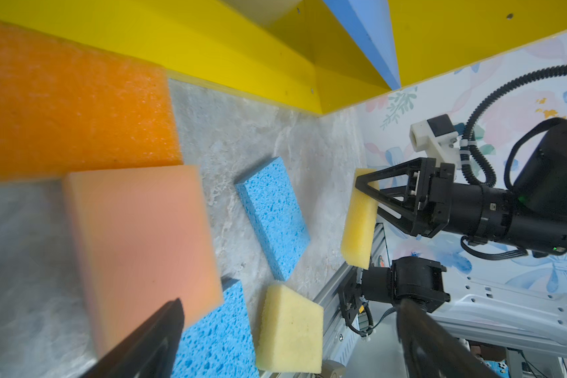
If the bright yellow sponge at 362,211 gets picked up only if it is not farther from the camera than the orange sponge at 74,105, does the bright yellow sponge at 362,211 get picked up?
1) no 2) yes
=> 1) no
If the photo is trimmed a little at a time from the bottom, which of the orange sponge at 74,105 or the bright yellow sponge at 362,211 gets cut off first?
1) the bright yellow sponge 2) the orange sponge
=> 1) the bright yellow sponge
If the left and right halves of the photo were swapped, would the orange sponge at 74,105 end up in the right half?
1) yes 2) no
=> 1) yes
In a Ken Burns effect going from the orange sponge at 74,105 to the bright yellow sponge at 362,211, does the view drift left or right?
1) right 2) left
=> 1) right
